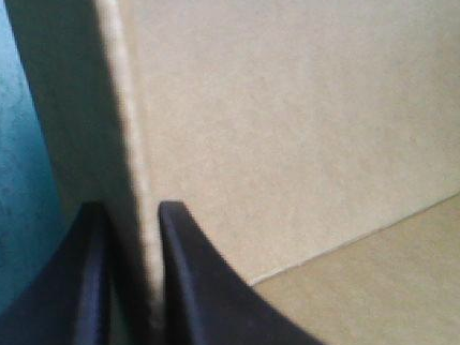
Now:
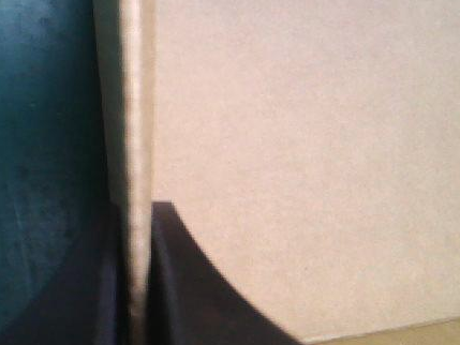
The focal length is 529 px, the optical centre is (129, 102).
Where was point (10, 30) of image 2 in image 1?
[15, 132]
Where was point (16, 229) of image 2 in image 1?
[17, 255]
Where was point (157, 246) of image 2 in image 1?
on the gripper
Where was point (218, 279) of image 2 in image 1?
on the gripper
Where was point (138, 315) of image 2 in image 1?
on the gripper
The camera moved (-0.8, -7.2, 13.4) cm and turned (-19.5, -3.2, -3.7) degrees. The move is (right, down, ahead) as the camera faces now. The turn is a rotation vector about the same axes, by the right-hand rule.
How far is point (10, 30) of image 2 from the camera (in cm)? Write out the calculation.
In image 1: (15, 132)
Lens distortion: small
Without the rotation = (15, 132) rotated by (19.5, 3.2, 3.7) degrees = (46, -58)
Parallax in y = -58 - 30 = -88 px
Pixels from centre = -58 - 102 = -160 px
Depth = (focal length × move down - pixels from centre × move ahead) / parallax = (529 × (-7.2) - (-160) × 13.4) / (-88) = (-3808.8 - (-2144)) / (-88) = -1664.8 / (-88) = 18.9 cm
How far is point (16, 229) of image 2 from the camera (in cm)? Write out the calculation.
In image 1: (17, 255)
Lens distortion: small
Without the rotation = (17, 255) rotated by (19.5, 3.2, 3.7) degrees = (48, 64)
Parallax in y = 64 - 229 = -165 px
Pixels from centre = 64 - 102 = -38 px
Depth = (focal length × move down - pixels from centre × move ahead) / parallax = (529 × (-7.2) - (-38) × 13.4) / (-165) = (-3808.8 - (-509.2)) / (-165) = -3299.6 / (-165) = 20.0 cm
